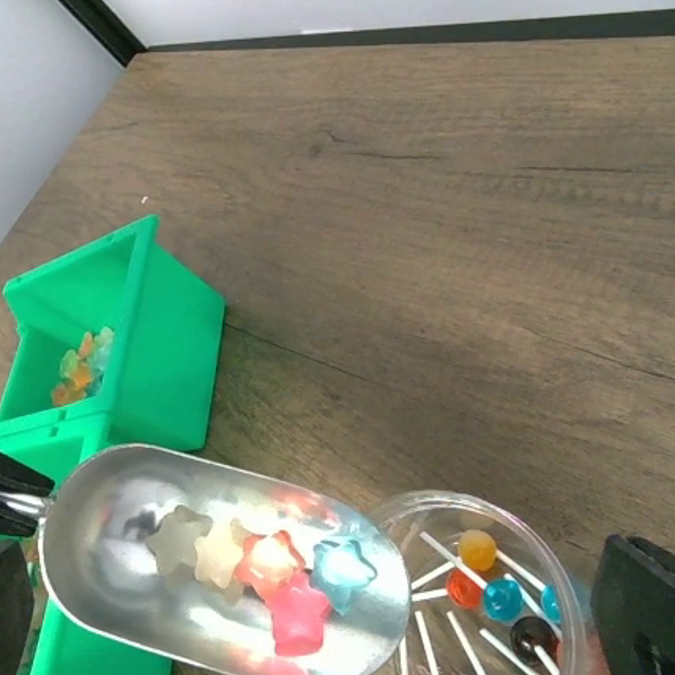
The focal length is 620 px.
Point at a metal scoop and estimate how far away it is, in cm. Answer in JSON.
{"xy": [106, 582], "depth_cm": 19.2}
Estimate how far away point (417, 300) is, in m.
0.314
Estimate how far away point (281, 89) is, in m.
0.481
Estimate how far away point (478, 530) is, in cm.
23.7
